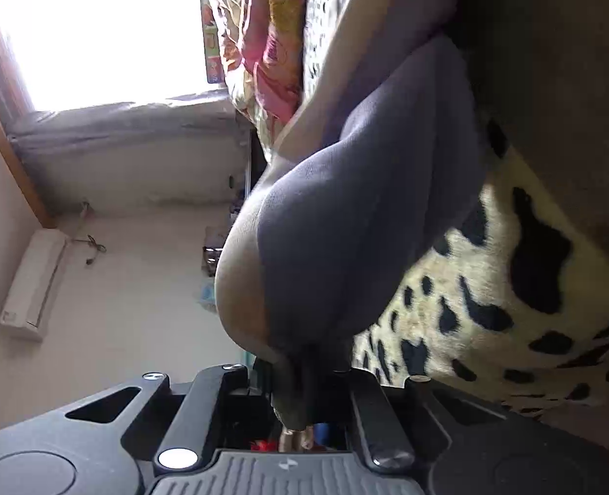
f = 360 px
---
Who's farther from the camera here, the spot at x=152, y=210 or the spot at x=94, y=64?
spot at x=152, y=210
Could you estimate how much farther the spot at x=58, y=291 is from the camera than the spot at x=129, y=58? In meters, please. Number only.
0.32
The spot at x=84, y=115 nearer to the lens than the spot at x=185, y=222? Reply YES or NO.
YES
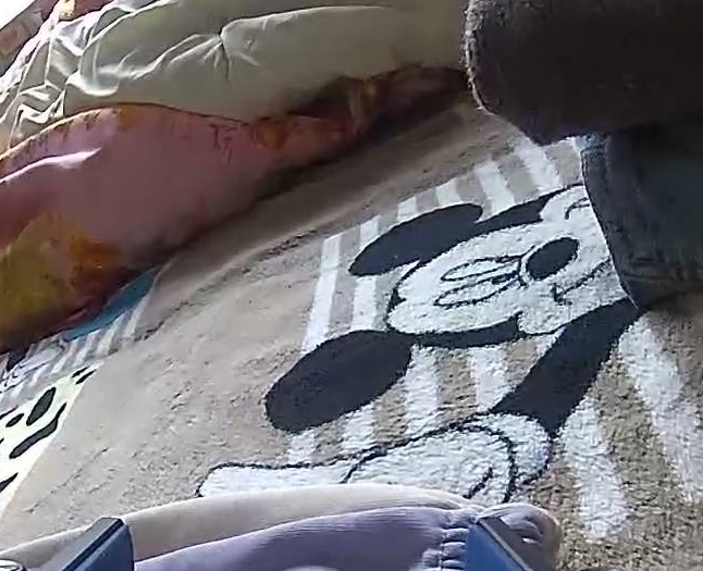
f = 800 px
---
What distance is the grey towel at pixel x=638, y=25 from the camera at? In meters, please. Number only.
0.19
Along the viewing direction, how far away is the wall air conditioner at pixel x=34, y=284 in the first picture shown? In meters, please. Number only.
1.80
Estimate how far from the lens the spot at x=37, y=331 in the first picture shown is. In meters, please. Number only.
1.71
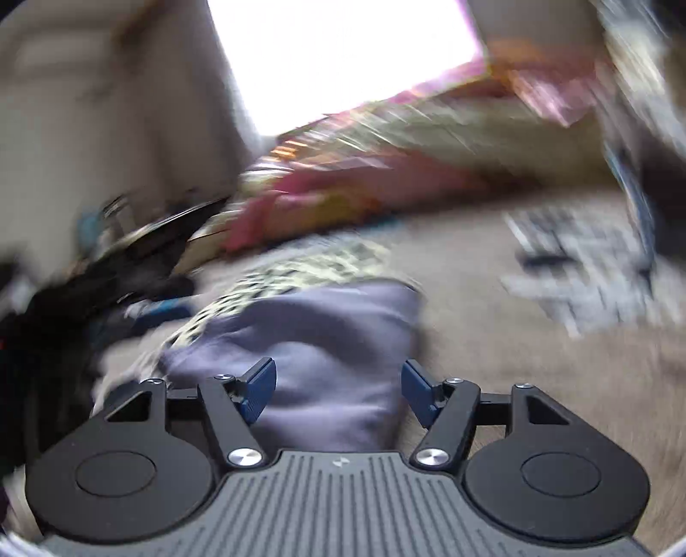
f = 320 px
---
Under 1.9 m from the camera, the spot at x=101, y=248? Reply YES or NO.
YES
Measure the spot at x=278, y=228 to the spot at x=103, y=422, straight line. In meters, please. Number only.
0.75
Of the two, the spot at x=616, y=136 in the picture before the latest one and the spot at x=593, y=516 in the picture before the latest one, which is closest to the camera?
spot at x=593, y=516 in the picture before the latest one
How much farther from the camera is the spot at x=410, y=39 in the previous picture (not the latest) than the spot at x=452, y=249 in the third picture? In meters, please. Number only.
0.15
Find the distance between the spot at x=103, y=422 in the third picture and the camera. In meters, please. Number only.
0.06
